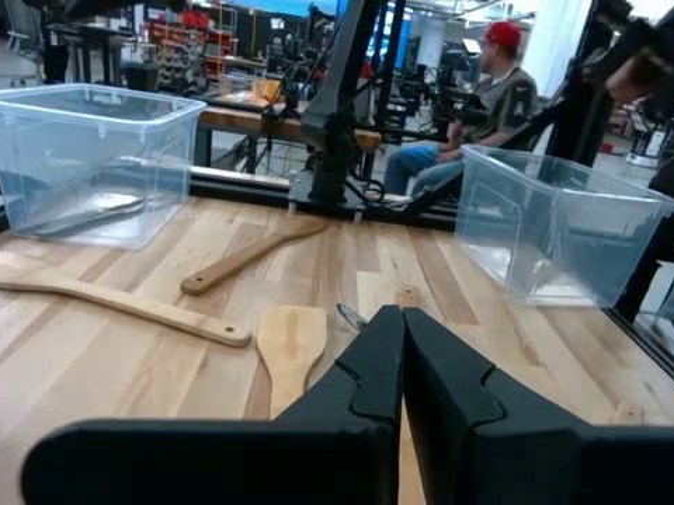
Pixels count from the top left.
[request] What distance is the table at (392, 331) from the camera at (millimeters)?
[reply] 89 millimeters
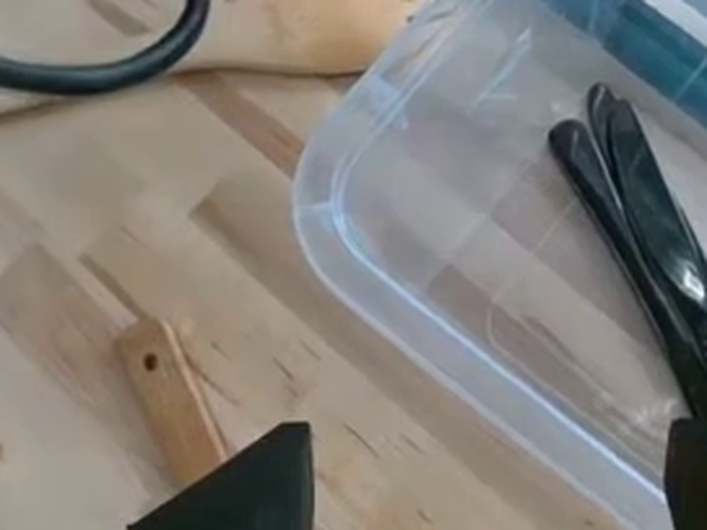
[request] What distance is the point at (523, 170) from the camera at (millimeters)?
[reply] 373 millimeters
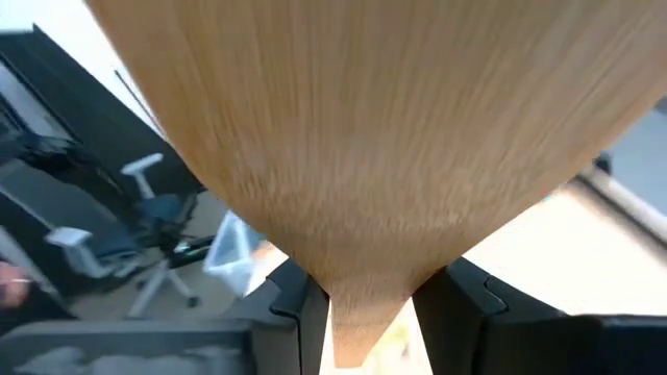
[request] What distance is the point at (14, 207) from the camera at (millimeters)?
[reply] 1787 millimeters
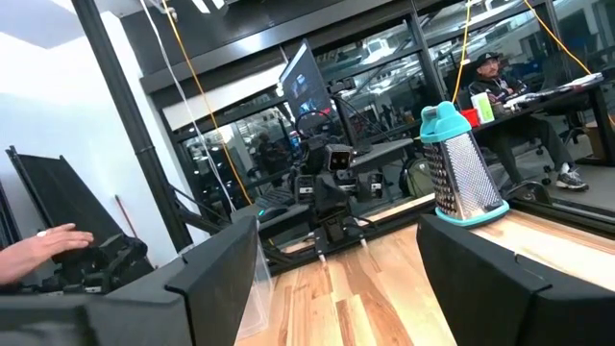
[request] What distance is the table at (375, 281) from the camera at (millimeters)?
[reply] 574 millimeters
